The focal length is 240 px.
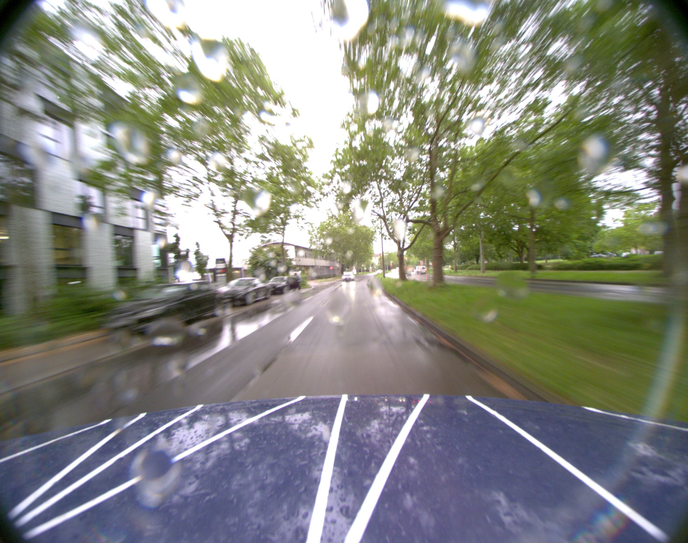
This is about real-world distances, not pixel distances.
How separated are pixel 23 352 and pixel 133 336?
2440 millimetres

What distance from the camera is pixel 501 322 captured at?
712cm

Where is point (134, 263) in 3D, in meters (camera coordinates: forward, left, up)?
(21.40, 18.67, 0.96)

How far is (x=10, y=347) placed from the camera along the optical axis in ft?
18.8

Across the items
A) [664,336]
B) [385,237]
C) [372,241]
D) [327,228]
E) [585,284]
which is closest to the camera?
[664,336]

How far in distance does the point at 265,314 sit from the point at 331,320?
141 inches

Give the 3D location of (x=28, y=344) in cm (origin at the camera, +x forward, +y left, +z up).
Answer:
(601, 790, -175)

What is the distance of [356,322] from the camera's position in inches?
366

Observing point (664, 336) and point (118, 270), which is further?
point (118, 270)

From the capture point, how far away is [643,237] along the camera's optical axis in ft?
125

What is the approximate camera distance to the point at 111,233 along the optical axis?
19199 mm

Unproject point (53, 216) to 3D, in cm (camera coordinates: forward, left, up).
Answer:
(1557, 1879, 370)

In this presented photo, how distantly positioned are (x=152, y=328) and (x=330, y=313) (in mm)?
5686

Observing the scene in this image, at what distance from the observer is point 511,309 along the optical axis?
8.91 meters

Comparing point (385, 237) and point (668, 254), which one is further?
point (385, 237)

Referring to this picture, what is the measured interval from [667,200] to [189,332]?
10910 millimetres

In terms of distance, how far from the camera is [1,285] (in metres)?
14.3

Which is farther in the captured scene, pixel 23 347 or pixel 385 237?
pixel 385 237

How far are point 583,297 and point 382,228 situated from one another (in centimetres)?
1988

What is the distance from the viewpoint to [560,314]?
7394mm

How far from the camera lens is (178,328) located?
7.30 metres

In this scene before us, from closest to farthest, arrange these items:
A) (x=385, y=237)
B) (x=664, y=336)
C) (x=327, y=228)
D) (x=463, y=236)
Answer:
(x=664, y=336) < (x=385, y=237) < (x=463, y=236) < (x=327, y=228)

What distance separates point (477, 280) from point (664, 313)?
3068 centimetres
